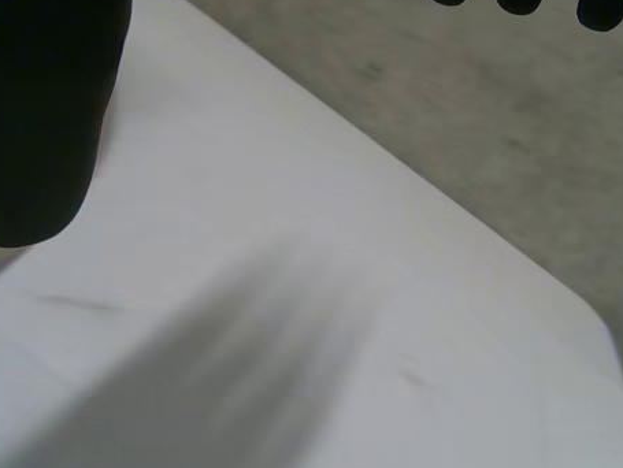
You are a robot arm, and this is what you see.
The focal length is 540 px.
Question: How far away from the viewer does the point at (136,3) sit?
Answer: 62cm

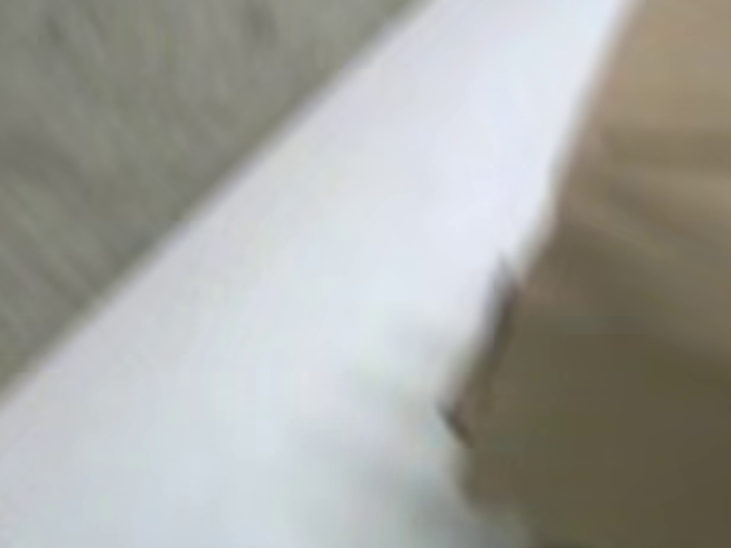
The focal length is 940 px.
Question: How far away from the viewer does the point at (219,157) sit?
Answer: 67cm

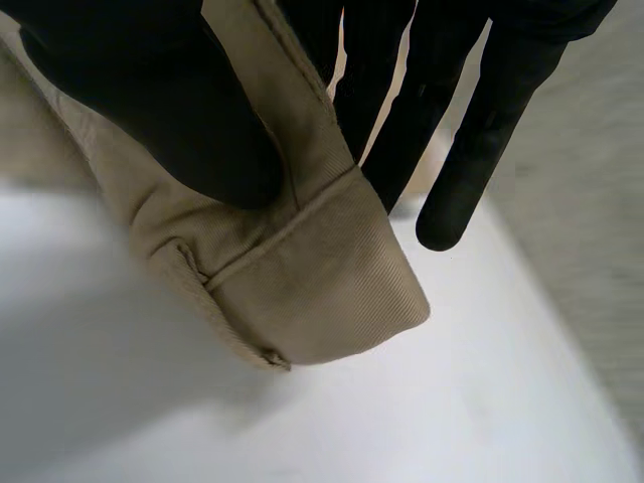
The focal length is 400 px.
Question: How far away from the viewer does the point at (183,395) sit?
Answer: 16cm

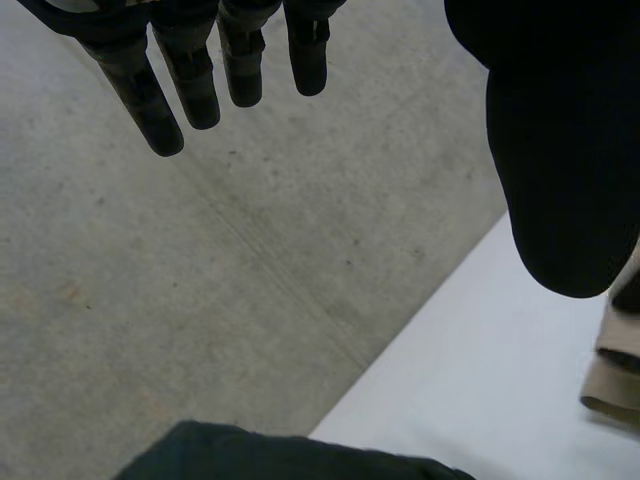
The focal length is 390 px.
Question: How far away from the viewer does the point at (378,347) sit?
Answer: 68cm

